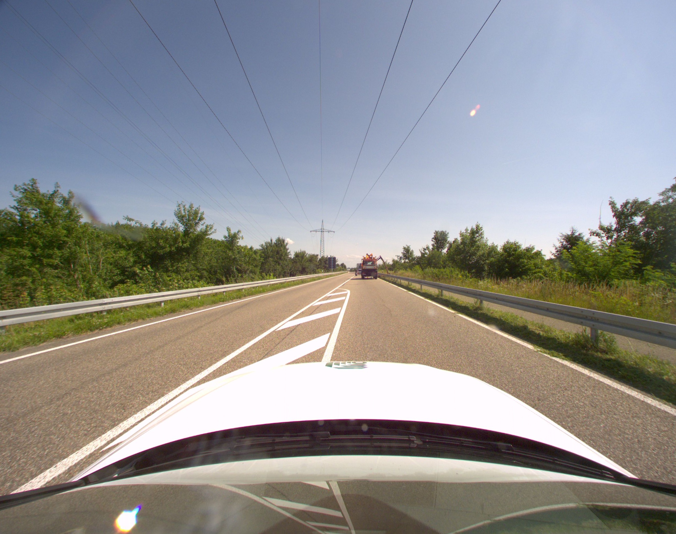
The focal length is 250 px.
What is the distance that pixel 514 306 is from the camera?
6.53 metres

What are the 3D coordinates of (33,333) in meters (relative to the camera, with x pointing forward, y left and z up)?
(5.42, 6.62, -1.43)

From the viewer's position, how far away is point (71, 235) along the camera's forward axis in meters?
11.5

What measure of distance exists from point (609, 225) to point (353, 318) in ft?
62.5

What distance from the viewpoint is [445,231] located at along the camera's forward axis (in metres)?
52.5

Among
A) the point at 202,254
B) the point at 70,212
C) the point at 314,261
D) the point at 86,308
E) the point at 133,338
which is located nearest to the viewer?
the point at 133,338

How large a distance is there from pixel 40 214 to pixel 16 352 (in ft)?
33.8

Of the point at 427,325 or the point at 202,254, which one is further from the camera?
the point at 202,254

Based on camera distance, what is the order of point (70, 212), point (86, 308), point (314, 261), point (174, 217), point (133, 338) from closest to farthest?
point (133, 338) < point (86, 308) < point (70, 212) < point (174, 217) < point (314, 261)

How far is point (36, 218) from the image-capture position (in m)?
10.2

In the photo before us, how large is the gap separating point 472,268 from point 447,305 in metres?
21.6

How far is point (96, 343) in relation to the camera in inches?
214

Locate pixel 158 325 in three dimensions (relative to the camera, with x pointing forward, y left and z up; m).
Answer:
(7.15, 5.21, -1.66)

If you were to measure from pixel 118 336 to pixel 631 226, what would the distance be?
24.4m

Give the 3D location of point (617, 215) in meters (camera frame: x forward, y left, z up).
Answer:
(15.33, -16.63, 2.99)

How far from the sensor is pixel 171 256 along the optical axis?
1744 cm

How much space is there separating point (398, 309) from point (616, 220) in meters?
17.4

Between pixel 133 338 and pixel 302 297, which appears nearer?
pixel 133 338

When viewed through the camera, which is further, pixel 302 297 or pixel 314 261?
pixel 314 261

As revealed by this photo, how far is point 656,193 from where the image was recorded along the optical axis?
468 inches

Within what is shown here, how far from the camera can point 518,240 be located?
2533cm

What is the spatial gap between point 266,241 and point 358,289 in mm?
27154

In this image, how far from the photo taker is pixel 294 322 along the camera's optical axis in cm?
727
